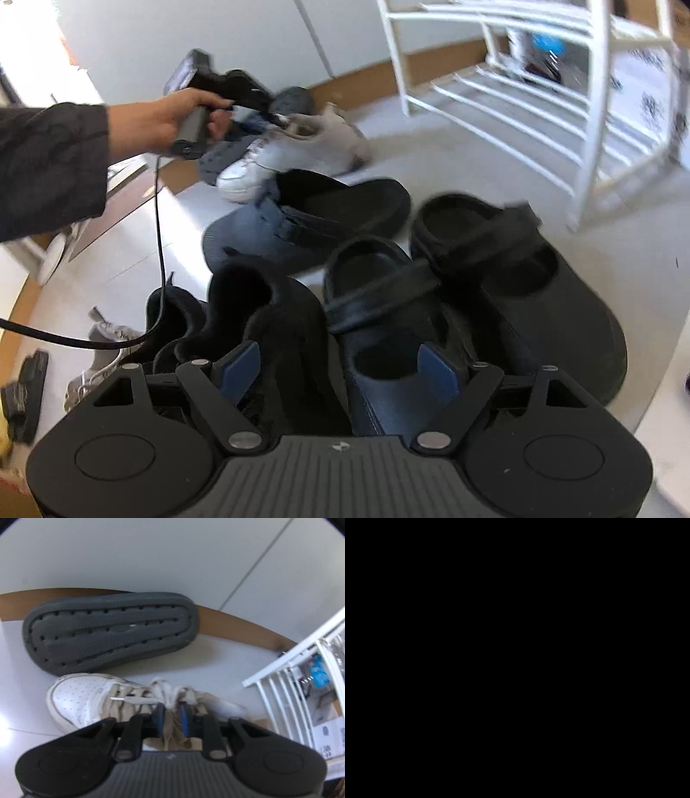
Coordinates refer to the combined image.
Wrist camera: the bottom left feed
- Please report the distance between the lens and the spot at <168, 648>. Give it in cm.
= 25.0
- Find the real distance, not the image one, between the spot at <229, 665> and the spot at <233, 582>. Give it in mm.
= 181
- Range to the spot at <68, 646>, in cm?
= 19.3
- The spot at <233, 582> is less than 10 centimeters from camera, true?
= no
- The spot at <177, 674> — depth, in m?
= 0.278
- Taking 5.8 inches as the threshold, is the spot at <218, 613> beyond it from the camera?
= yes
